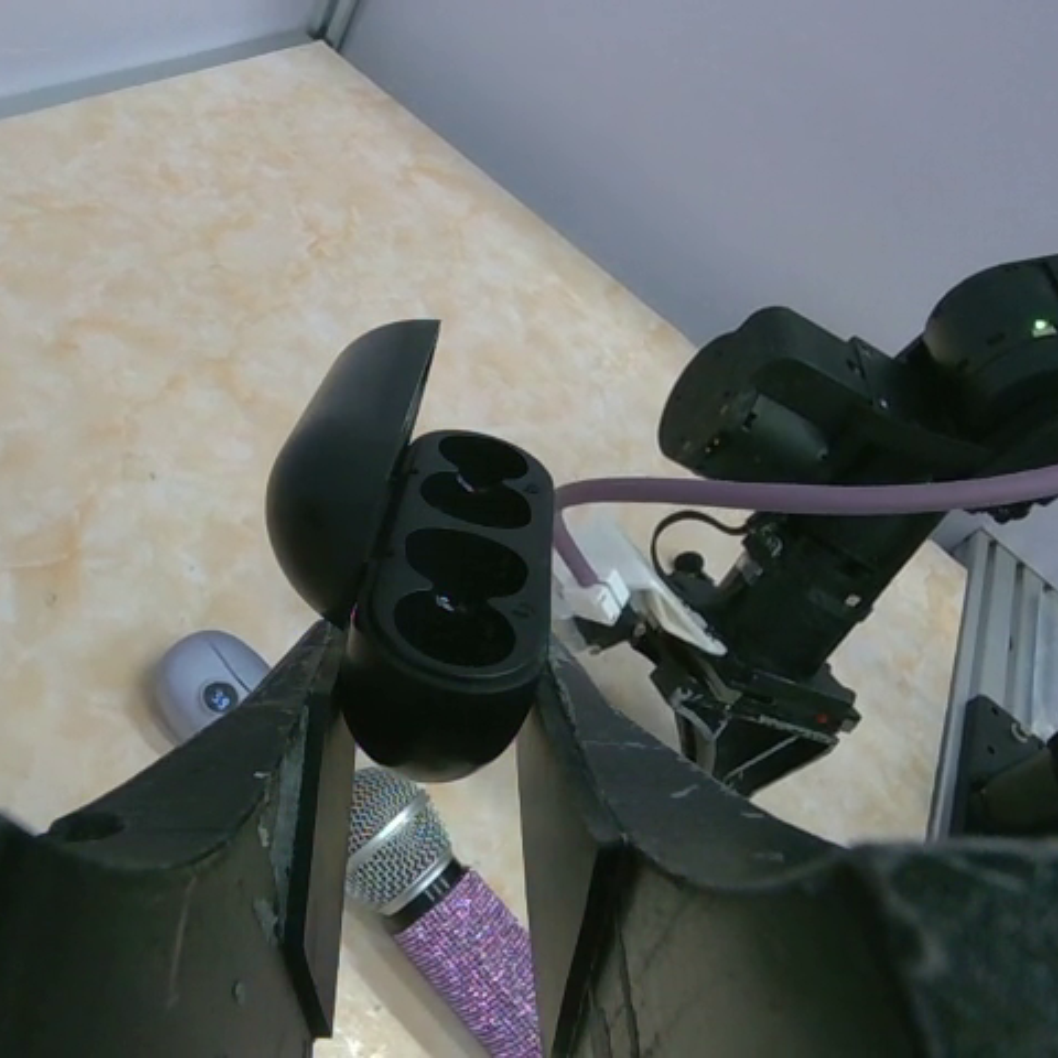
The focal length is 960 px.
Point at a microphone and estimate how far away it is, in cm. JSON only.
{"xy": [459, 935], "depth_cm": 35.6}
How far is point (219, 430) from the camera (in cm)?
50.4
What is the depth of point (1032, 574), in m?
0.814
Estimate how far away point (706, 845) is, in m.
0.070
